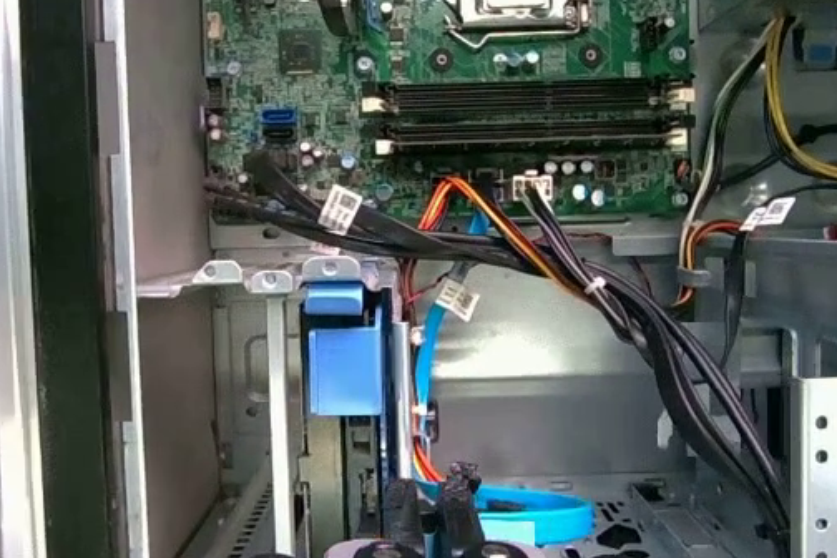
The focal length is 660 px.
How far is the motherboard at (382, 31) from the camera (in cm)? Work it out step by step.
True size ≈ 24.5 cm
Opposite edges: (205, 31), (688, 31)
Size in pixels = 688 - 205 = 483 px
Depth = focal length × true size / size in pixels = 660 × 24.5 / 483 = 33.5 cm
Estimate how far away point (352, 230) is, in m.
0.272
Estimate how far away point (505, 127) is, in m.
0.326
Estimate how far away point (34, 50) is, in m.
0.179
